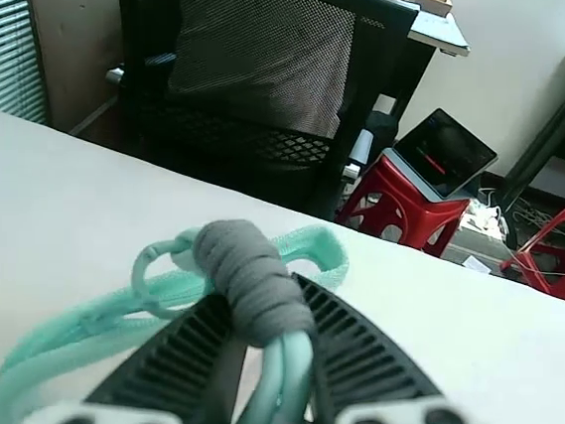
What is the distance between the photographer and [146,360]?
93mm

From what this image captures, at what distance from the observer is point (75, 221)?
433mm

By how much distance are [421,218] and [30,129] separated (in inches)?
46.87

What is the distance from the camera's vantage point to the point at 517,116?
224.8 centimetres

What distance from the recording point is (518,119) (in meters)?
2.257

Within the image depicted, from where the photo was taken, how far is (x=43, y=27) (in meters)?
1.045

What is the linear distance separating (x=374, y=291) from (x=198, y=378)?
16.05 inches

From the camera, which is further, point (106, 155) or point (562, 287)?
point (562, 287)

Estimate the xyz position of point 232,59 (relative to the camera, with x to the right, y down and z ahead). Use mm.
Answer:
(-94, -289, 854)

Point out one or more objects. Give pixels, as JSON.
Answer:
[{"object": "pouch", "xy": [64, 327]}, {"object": "teal ring", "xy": [157, 260]}]

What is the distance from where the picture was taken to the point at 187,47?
2.868 ft

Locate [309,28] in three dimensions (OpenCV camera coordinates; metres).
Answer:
(0.048, -0.326, 0.798)

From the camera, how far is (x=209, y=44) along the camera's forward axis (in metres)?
0.852

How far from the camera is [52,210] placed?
0.436 metres

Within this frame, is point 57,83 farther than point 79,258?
Yes

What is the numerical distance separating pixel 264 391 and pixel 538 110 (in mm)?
2526

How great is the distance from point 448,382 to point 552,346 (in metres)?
0.174
